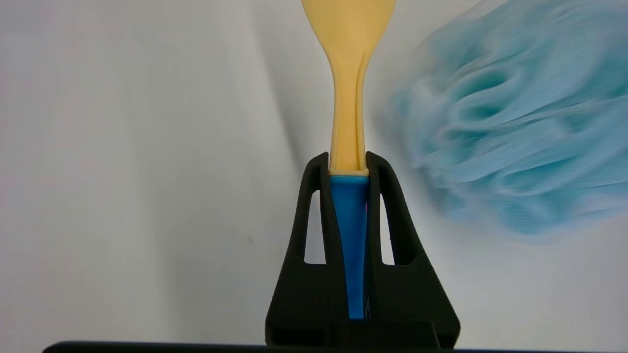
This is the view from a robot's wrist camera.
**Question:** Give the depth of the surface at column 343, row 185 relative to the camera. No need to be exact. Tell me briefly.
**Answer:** Its depth is about 13cm.

